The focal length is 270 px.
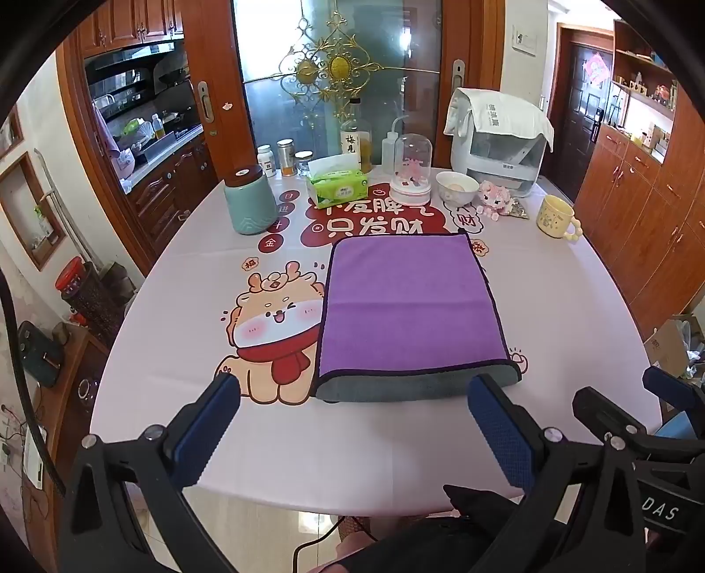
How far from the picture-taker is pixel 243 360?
1.254 feet

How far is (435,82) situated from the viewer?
23.39 inches

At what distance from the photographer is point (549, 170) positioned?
96.67 inches

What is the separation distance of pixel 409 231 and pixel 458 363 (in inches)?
12.34

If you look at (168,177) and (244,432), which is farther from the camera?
(168,177)

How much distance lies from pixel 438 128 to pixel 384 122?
0.562 ft

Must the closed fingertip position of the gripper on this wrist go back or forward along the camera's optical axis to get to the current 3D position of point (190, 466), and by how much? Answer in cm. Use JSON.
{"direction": "back", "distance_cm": 6.7}

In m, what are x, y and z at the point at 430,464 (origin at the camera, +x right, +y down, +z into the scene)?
(0.098, 0.205, 0.280)

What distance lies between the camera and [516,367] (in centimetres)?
32.9

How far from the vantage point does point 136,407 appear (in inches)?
12.63

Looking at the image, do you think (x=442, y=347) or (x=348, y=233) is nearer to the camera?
(x=442, y=347)

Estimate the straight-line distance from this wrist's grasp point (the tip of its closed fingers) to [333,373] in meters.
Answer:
0.216

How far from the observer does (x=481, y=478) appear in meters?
0.259

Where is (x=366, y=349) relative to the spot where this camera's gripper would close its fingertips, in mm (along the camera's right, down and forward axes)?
(23, 38, 253)

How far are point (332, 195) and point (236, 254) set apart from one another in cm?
25.8

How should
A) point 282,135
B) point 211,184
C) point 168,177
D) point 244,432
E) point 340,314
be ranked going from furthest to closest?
point 211,184, point 168,177, point 282,135, point 340,314, point 244,432

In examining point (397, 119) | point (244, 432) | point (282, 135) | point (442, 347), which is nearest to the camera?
point (244, 432)

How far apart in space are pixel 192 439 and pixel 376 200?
0.656 m

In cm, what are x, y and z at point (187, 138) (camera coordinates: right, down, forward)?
(-117.0, -114.5, 143.1)

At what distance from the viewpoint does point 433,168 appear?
0.786 meters

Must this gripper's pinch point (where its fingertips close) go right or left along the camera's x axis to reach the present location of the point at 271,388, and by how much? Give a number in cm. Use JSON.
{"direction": "left", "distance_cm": 11.0}

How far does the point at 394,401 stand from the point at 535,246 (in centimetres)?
50.1

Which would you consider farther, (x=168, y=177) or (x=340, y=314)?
(x=168, y=177)

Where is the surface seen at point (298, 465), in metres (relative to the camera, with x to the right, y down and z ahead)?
(-0.065, 0.207, 0.287)

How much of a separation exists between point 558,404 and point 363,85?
900mm

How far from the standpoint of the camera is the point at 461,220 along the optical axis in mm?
588

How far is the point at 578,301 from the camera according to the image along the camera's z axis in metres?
0.421
